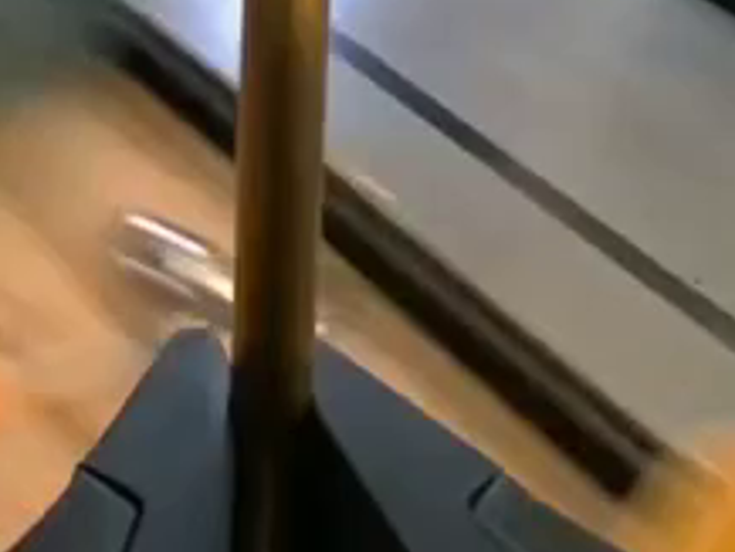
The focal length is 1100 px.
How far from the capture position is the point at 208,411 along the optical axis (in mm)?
84

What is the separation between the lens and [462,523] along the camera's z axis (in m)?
0.071

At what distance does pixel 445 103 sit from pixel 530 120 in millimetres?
178

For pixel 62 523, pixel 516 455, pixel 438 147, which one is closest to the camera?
pixel 62 523

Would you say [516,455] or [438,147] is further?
[438,147]

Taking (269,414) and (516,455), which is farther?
(516,455)

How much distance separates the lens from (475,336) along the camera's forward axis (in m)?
0.408

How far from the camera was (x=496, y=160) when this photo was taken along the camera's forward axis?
216.4 centimetres

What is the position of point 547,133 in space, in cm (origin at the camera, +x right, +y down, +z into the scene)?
(34.7, -28.7, 227.2)

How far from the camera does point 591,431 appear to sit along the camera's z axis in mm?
393

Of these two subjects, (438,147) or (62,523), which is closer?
(62,523)

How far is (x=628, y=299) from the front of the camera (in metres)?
1.960

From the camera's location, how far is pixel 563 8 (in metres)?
2.719

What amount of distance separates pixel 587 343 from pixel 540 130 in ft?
1.912

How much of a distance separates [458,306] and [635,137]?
2034 millimetres

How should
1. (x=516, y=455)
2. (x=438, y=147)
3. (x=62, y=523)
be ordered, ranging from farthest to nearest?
(x=438, y=147)
(x=516, y=455)
(x=62, y=523)

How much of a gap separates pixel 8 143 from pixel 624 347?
1.547 metres

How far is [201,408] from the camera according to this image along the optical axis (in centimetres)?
8.5

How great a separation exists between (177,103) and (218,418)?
40.6cm

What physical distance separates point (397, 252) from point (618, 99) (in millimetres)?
2120

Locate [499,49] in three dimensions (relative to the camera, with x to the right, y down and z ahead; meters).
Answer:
(0.282, -0.504, 2.484)

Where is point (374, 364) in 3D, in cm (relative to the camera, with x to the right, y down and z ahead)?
(0.1, 3.1, 40.2)

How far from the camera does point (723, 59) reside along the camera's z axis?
8.946 feet
